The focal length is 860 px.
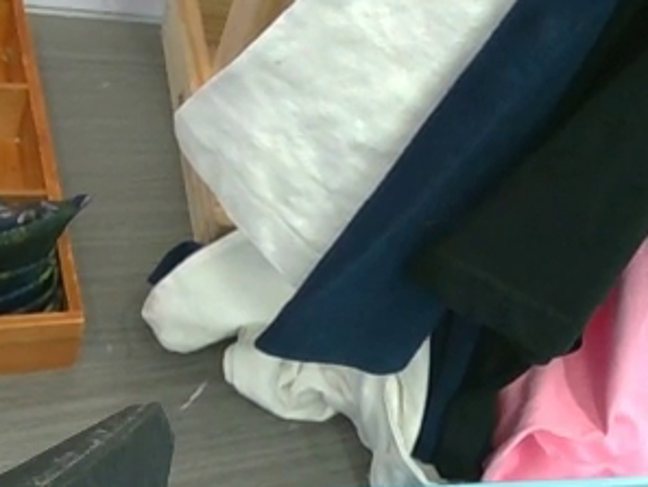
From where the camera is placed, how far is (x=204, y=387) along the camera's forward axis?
0.513 meters

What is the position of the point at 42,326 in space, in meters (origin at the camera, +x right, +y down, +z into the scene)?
(-0.143, 0.043, 0.453)

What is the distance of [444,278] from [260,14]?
0.920 feet

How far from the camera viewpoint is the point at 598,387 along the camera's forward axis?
48.3 centimetres

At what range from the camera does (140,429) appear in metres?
0.135

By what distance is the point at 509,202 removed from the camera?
273 mm

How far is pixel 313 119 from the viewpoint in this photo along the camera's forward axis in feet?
0.960

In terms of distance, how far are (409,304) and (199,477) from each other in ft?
0.697

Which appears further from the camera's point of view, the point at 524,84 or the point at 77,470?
the point at 524,84

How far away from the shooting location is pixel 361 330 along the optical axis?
0.331 meters

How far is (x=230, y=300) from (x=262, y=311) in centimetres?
2.0

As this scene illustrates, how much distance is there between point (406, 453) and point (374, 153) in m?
0.225

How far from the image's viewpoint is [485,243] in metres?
0.283

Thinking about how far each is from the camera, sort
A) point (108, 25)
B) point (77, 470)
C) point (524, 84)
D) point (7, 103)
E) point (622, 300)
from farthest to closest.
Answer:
1. point (108, 25)
2. point (7, 103)
3. point (622, 300)
4. point (524, 84)
5. point (77, 470)

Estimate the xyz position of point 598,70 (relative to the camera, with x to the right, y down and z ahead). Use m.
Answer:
(0.083, -0.052, 0.256)

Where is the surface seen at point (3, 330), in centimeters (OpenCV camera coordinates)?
(-16.0, 4.5, 44.7)

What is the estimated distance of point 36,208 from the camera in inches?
18.22

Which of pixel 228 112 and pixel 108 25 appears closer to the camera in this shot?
pixel 228 112

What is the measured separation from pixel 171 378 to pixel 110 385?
3.5cm

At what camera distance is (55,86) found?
62.5 centimetres

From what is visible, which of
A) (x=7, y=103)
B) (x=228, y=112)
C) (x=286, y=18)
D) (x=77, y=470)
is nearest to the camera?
(x=77, y=470)

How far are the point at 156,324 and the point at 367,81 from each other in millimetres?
271

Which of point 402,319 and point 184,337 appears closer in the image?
point 402,319
